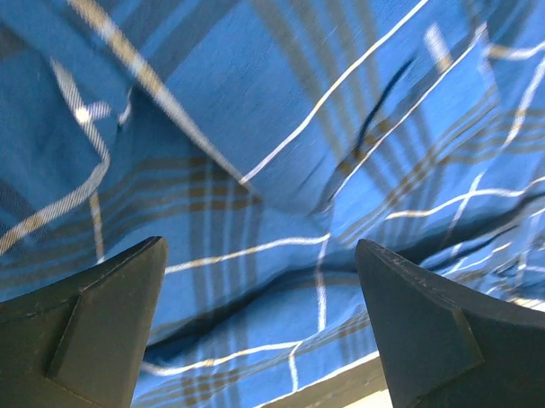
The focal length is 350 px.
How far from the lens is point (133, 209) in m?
0.15

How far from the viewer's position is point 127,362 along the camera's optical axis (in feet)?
0.36

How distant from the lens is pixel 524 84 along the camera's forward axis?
20.3 centimetres

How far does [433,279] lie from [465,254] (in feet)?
0.64

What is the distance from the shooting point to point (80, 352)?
0.08 m

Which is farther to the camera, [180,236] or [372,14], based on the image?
[180,236]

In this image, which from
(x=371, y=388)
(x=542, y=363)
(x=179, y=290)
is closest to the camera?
(x=542, y=363)

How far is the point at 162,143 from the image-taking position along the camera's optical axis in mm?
136

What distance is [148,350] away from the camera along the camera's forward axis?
0.651 ft

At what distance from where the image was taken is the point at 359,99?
146 mm

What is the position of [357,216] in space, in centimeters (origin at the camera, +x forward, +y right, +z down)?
(19.4, 4.7, 0.7)

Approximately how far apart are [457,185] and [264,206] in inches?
5.70

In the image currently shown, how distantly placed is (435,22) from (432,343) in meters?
0.12

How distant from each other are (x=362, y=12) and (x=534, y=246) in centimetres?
35.2

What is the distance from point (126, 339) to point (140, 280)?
20 millimetres

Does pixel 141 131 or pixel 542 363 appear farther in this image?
pixel 141 131

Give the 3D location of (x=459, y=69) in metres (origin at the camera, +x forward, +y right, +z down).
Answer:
(0.165, 0.087, -0.063)

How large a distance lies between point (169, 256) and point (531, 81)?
0.22 m

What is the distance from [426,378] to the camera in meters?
0.09

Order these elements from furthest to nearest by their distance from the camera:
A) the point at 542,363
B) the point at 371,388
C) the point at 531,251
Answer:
the point at 371,388, the point at 531,251, the point at 542,363

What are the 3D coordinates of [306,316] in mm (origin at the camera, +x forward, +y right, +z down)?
(206, 20, 66)

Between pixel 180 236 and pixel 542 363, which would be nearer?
pixel 542 363

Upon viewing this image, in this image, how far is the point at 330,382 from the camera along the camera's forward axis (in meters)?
0.40
